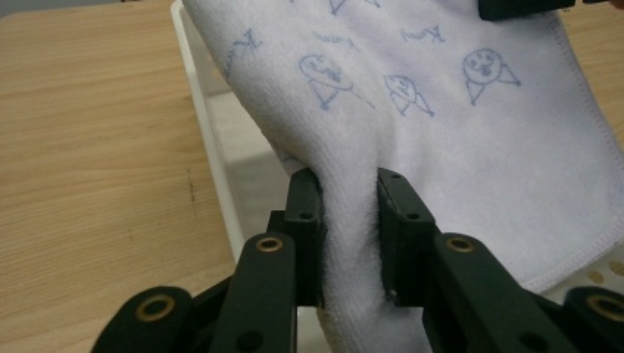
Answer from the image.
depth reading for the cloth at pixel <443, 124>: 14.5 cm
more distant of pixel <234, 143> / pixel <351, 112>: pixel <234, 143>
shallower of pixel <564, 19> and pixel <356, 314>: pixel <356, 314>
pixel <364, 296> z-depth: 8.7 cm
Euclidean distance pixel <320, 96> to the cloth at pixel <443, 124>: 7.8 cm
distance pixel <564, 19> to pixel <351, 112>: 51.3 cm
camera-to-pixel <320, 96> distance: 9.2 cm
